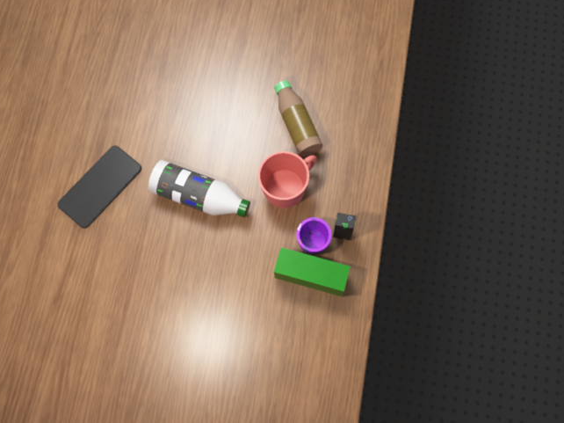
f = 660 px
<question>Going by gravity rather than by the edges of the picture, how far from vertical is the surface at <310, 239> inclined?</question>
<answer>Roughly 90 degrees.</answer>
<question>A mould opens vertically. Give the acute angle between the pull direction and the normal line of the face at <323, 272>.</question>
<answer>Roughly 0 degrees.</answer>
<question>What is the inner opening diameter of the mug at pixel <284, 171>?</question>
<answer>Roughly 3.1 inches.</answer>
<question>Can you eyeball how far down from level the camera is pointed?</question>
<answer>Roughly 74 degrees.</answer>
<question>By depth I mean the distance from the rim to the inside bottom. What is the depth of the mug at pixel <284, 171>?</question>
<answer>Roughly 2.7 inches.</answer>
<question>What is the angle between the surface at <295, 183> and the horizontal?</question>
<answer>Roughly 1 degree.</answer>
